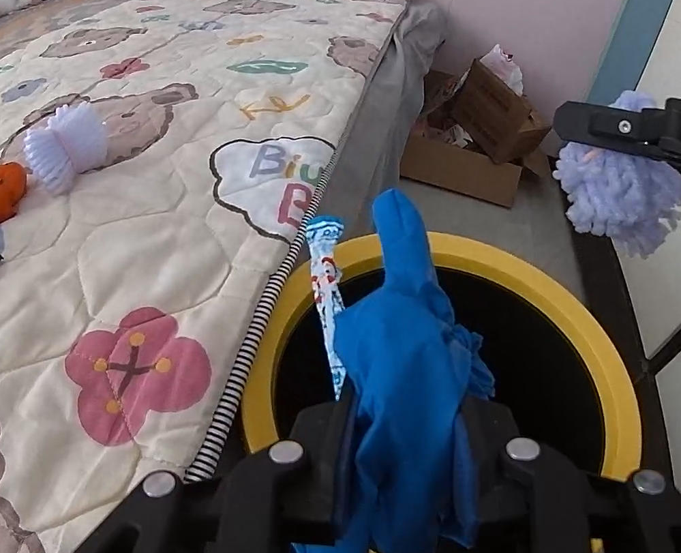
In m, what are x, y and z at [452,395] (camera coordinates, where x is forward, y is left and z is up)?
(0.092, -0.025, -0.028)

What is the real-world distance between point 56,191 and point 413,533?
1.145 ft

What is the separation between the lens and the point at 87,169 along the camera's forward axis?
0.315 m

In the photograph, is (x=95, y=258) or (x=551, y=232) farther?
(x=551, y=232)

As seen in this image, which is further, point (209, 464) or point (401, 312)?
point (209, 464)

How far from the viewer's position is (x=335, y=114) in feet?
1.427

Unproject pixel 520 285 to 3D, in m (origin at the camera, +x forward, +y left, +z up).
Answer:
(0.328, -0.150, -0.008)

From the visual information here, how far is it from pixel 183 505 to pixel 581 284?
131.8cm

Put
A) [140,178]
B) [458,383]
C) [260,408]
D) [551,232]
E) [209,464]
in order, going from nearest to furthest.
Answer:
[458,383], [209,464], [260,408], [140,178], [551,232]

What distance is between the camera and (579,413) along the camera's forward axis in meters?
0.289

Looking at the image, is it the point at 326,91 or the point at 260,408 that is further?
the point at 326,91

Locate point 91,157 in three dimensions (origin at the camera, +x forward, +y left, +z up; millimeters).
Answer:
(307, 219, 99)

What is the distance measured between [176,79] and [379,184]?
1.117 feet

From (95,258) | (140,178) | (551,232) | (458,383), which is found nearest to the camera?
(458,383)

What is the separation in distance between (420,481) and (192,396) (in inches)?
5.93

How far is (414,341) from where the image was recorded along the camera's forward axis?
0.328 feet

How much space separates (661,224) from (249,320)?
22.4 cm

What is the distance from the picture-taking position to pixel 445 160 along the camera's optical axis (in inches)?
53.03

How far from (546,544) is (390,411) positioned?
0.047 m

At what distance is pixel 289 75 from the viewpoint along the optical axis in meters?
0.498

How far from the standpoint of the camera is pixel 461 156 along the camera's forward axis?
133.0cm

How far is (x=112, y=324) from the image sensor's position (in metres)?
0.221

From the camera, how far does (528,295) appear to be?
0.326 metres
